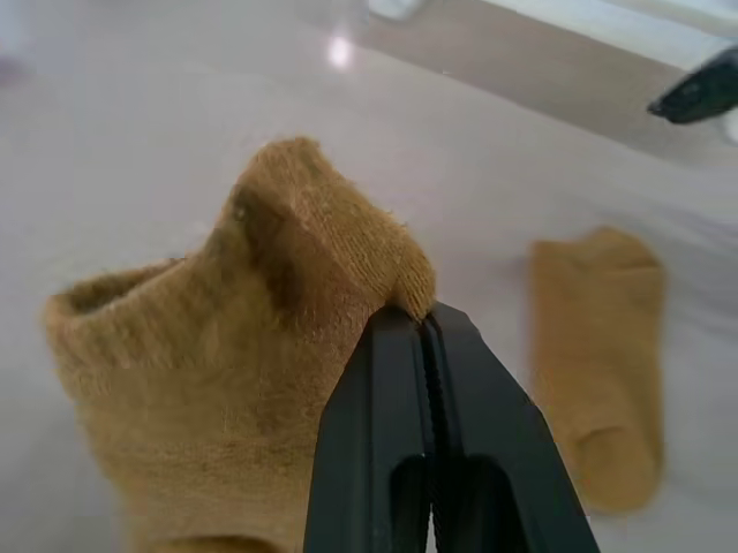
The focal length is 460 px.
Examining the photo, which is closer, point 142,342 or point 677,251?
point 142,342

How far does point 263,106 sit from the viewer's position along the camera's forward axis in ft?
1.130

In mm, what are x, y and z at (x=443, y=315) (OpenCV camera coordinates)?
(13, 7, 84)

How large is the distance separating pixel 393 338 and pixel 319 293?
28 mm

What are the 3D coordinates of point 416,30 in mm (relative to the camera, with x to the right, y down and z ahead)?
(45, -242, 437)

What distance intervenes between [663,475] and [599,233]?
6.29 inches

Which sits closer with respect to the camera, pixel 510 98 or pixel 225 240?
pixel 225 240

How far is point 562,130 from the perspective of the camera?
0.376 meters

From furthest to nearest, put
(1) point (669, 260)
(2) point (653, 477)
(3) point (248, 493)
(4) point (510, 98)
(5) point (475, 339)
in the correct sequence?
(4) point (510, 98) → (1) point (669, 260) → (2) point (653, 477) → (3) point (248, 493) → (5) point (475, 339)

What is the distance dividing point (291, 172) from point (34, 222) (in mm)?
252

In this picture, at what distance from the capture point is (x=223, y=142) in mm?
318

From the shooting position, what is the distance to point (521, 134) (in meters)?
0.366

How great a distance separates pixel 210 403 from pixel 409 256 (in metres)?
0.055

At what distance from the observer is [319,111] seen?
1.146 feet

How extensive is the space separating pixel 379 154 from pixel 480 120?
0.100 metres

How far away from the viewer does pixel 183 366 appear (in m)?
0.091

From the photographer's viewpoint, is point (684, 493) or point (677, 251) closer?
point (684, 493)

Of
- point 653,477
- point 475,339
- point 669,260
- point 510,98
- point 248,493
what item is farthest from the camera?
point 510,98

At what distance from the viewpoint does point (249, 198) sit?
0.092m

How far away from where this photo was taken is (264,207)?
9.3 cm

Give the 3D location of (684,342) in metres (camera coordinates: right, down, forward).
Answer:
(0.194, 0.040, 0.277)

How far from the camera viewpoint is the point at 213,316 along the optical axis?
0.092 metres
